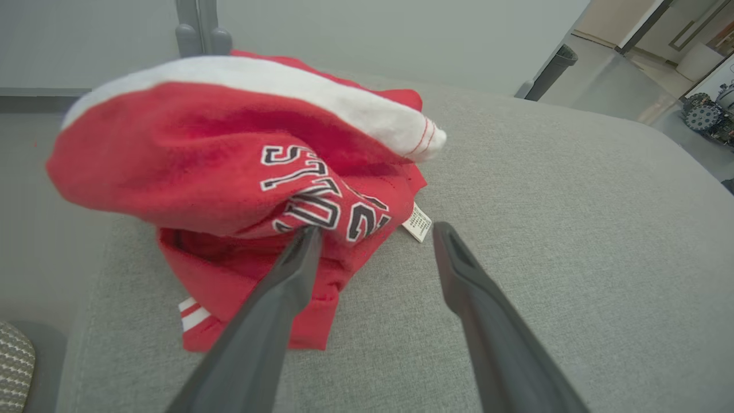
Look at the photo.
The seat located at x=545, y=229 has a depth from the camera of 0.283 m.
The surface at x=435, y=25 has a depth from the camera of 0.711 m.
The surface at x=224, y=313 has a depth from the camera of 0.145 m.
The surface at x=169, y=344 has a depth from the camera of 0.159 m.
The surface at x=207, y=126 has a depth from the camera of 0.106 m.
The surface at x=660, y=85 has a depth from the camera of 2.698 m.
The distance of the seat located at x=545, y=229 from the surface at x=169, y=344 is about 0.328 m.
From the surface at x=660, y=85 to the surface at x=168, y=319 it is 4.241 m.
